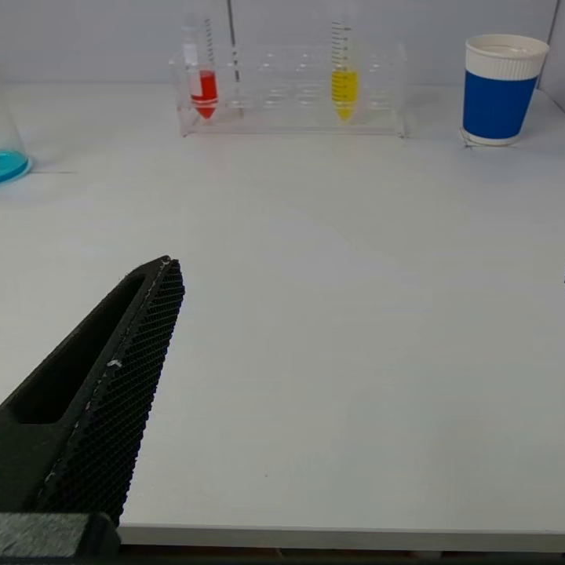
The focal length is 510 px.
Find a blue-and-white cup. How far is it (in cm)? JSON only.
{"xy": [504, 57], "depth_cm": 45.9}
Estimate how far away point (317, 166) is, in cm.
48.5
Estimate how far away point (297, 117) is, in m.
0.541
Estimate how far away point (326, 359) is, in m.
0.291
